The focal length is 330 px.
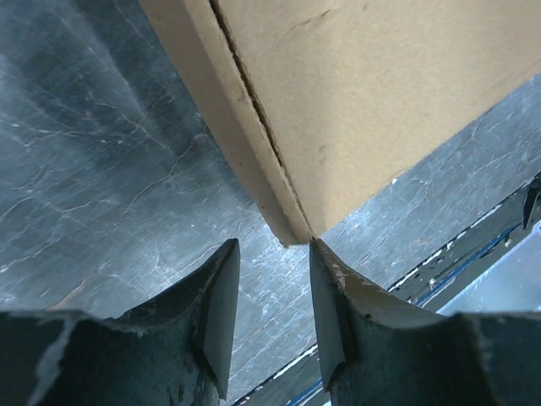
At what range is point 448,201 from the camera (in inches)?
11.34

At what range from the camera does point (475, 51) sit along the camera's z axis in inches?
4.48

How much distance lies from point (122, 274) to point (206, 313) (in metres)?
0.10

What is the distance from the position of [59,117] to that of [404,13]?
11.6cm

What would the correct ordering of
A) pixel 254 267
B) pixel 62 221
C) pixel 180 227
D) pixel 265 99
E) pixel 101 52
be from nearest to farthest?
pixel 265 99, pixel 101 52, pixel 62 221, pixel 180 227, pixel 254 267

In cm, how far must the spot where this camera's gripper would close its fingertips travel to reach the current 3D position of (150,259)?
6.1

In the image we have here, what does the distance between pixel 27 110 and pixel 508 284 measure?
0.62 meters

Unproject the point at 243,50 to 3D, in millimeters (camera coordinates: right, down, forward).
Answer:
(-7, -35, 75)

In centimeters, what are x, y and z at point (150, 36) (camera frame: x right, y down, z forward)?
(-4.5, -5.9, 11.7)

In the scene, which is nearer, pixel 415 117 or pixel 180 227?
pixel 415 117

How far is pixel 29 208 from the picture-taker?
12.3 cm

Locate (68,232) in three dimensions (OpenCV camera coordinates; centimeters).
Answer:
(-8.5, 1.2, 13.5)

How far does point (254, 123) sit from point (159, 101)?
0.202 ft

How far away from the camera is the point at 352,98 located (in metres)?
0.10

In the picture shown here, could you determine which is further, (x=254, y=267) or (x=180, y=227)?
(x=254, y=267)

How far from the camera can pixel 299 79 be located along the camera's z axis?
0.281ft

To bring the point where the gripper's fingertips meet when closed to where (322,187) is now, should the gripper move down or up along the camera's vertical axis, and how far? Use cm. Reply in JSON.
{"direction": "up", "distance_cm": 2.4}

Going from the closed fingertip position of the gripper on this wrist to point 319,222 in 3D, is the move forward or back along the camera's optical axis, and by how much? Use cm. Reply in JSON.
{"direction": "back", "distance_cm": 3.3}

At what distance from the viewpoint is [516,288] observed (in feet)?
1.80

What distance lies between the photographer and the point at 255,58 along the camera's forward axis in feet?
0.25

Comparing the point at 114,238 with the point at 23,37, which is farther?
the point at 114,238

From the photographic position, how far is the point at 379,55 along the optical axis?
0.09m

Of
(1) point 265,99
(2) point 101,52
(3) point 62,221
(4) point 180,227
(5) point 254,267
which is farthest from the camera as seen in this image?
(5) point 254,267

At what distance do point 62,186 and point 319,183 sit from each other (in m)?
0.10

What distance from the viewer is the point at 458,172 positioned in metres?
0.27

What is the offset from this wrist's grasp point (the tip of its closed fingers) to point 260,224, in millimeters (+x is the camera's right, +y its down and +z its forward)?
(-6, -7, 39)

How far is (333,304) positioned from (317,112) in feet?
0.17
